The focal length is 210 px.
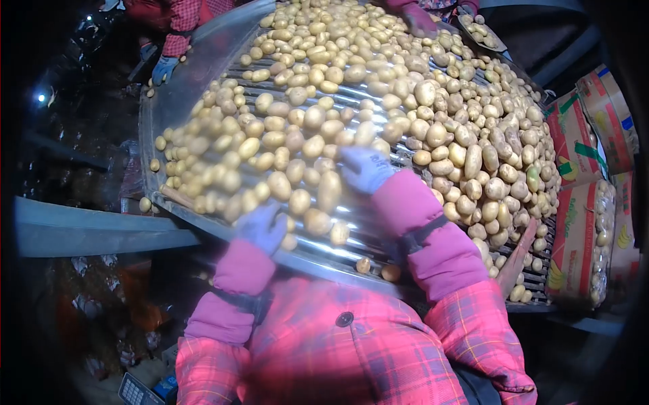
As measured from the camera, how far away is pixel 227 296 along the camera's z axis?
0.922 feet

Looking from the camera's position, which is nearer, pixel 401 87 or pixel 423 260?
pixel 423 260

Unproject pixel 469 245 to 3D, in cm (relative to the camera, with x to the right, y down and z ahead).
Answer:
(20.0, 6.4, 25.0)

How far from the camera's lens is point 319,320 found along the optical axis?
0.202 metres

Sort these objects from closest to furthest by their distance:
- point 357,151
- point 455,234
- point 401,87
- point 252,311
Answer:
point 455,234, point 252,311, point 357,151, point 401,87

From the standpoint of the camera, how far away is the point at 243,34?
0.527 metres

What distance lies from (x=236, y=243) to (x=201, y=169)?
237mm

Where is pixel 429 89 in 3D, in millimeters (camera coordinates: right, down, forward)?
(236, -271, 410)

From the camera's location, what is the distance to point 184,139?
1.454 feet

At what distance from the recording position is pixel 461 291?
0.701ft

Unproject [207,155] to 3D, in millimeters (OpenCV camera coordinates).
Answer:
(-307, -113, 439)

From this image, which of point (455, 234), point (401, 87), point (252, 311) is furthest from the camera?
point (401, 87)

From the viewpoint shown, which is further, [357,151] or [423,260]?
[357,151]

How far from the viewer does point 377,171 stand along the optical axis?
33.0 centimetres

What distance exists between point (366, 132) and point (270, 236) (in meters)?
0.291

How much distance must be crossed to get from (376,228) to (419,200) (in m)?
0.155

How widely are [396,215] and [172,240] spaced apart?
484 millimetres

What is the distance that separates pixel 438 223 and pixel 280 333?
26.1 cm

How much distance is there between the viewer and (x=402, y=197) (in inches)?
10.97

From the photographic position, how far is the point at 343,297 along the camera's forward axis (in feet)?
0.755

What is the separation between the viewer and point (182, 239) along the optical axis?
42.6 cm

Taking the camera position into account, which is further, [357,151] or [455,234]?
[357,151]

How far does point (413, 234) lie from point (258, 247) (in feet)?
0.853
